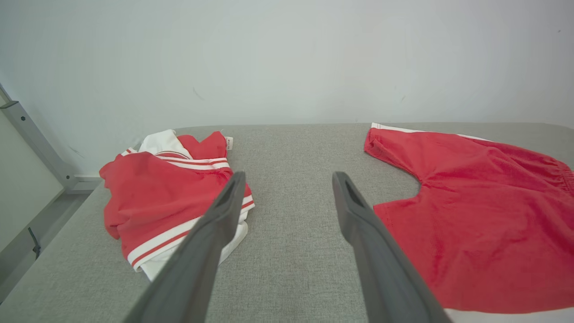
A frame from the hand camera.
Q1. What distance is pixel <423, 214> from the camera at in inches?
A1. ~9.9 inches.

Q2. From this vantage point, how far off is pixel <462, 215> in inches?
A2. ~10.2 inches.

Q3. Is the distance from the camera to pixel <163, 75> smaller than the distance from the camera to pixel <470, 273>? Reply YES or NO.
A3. NO.

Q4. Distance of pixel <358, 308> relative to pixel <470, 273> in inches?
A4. ~4.7 inches.

